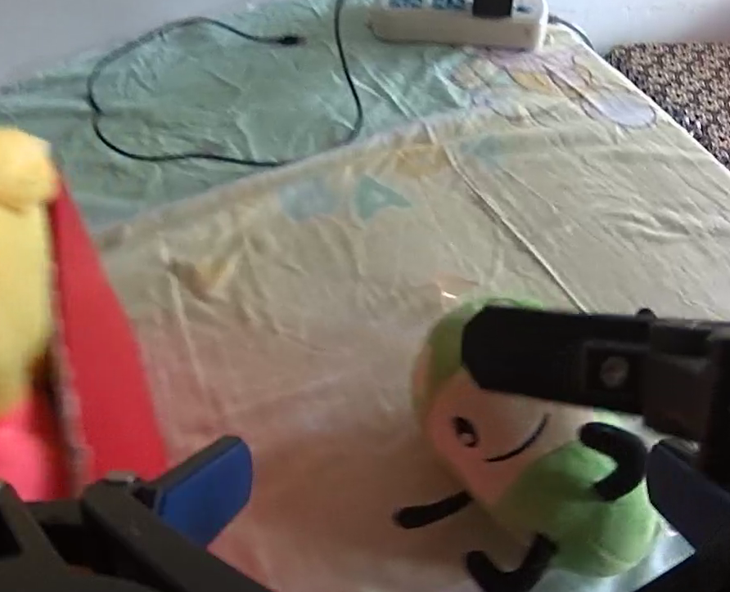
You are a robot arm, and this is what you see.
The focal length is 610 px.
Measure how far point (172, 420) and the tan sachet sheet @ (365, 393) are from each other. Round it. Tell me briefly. This photo doesn't show any tan sachet sheet.
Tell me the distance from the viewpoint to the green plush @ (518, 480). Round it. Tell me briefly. The green plush @ (518, 480) is at a depth of 22 cm.
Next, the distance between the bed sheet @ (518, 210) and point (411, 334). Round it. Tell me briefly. The direct distance between the bed sheet @ (518, 210) and point (411, 334) works out to 12 cm.
